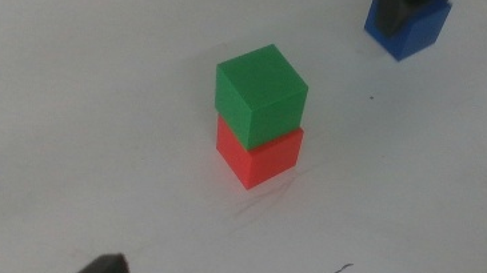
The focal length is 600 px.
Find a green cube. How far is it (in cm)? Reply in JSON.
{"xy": [262, 89], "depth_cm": 43.7}
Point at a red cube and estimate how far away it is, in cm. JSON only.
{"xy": [262, 163], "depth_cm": 49.4}
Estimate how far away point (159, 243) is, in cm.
48.1
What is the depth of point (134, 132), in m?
0.546
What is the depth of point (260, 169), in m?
0.502
